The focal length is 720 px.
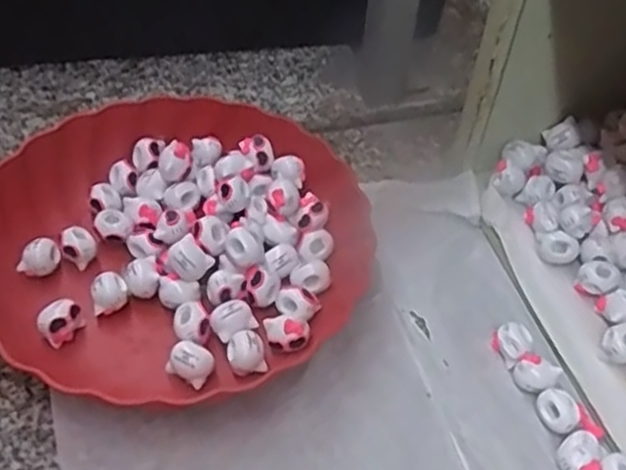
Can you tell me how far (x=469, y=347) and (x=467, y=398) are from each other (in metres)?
0.037

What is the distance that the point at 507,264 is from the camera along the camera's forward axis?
1.606 ft

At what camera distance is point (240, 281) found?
17.96 inches

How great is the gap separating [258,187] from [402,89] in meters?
0.174

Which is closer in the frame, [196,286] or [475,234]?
[196,286]

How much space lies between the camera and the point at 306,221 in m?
0.496

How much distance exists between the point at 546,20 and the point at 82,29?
0.382 metres

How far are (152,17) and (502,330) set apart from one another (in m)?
0.407

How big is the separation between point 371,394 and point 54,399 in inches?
7.27

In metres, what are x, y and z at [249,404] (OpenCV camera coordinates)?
(-0.037, 0.098, 0.419)

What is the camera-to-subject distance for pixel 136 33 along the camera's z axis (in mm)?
650

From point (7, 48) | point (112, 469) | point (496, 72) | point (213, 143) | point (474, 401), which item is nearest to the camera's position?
point (112, 469)

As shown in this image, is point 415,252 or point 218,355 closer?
point 218,355

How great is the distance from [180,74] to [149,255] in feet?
0.716

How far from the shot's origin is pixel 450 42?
0.692 m

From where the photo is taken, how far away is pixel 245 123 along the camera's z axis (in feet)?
1.735

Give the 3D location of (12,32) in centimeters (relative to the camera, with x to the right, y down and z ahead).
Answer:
(-25.0, -16.8, 60.2)

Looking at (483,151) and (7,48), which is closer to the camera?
(483,151)

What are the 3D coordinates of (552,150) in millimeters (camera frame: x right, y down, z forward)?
(171, -61, 518)

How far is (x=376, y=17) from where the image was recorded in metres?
0.576

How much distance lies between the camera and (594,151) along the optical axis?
0.501m

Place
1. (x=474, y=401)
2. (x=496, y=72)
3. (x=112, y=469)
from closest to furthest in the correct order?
(x=112, y=469) → (x=474, y=401) → (x=496, y=72)

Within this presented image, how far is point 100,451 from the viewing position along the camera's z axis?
1.313 ft
